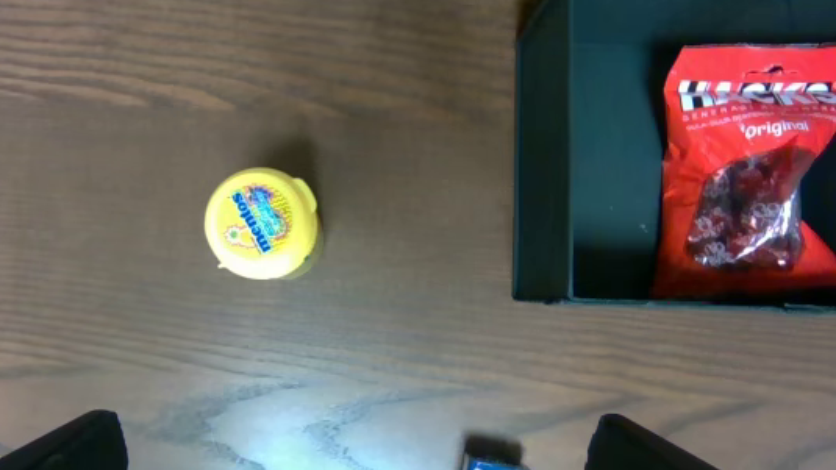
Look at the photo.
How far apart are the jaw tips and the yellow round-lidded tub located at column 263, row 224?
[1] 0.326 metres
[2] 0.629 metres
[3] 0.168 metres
3
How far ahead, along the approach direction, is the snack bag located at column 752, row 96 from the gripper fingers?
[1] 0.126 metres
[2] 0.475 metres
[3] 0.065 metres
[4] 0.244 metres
4
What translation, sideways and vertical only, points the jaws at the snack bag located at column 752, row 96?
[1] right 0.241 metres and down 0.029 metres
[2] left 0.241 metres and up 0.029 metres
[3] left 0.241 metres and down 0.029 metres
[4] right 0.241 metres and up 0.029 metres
4
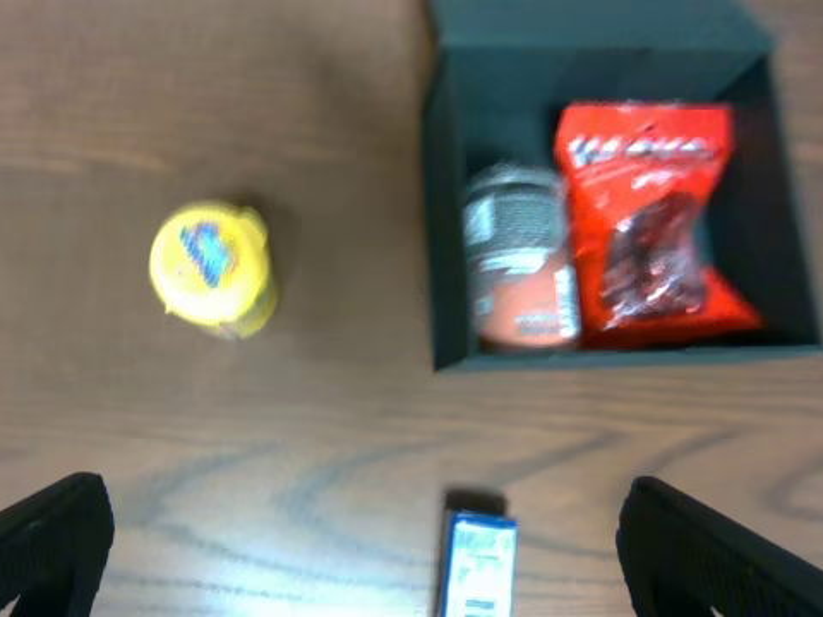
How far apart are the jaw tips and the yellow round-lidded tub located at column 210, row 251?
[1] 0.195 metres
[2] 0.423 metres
1
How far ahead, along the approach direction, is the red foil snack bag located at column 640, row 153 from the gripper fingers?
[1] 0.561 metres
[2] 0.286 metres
2
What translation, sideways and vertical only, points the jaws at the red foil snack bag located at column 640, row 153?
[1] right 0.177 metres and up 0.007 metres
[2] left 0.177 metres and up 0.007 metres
1
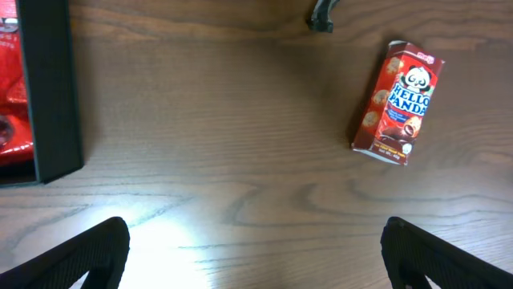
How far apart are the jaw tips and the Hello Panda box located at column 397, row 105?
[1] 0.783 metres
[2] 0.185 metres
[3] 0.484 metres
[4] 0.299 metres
4
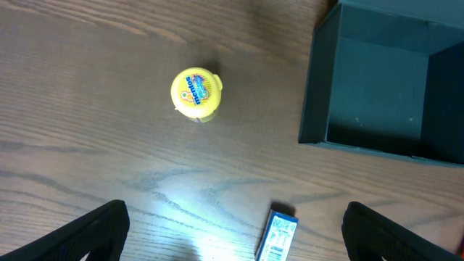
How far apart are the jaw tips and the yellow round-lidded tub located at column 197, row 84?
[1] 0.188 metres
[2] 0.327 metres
1
